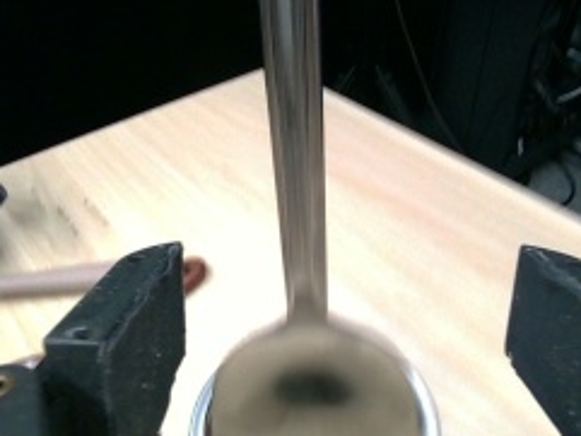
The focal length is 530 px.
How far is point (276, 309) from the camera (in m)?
0.386
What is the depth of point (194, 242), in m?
0.444
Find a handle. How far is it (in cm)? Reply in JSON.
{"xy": [283, 51], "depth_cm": 16.6}
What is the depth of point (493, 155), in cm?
146.5
